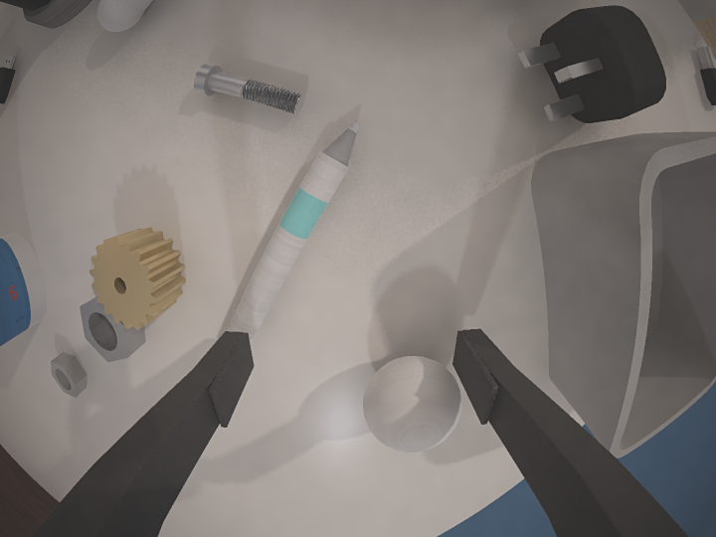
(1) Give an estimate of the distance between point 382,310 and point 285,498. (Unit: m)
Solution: Approx. 0.157 metres
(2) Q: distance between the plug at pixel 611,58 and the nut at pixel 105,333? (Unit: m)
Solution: Approx. 0.244 metres
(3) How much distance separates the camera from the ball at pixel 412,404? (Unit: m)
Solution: Approx. 0.098 metres
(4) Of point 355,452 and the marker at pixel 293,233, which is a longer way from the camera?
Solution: Point 355,452
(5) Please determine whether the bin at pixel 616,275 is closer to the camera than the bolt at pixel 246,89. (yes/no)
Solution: Yes
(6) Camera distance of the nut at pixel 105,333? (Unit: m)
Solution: Approx. 0.124 metres
